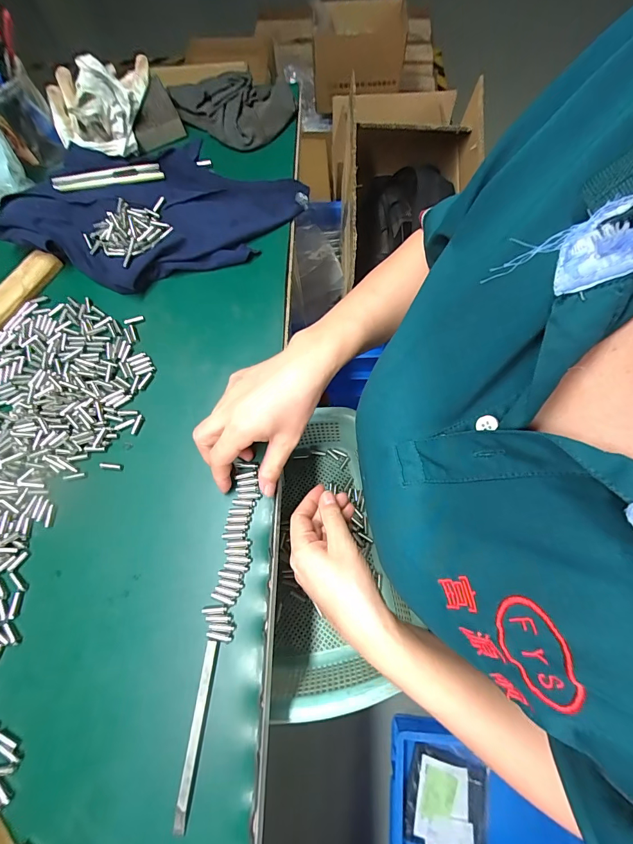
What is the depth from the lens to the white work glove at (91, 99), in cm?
48.4
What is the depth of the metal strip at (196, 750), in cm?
28.1
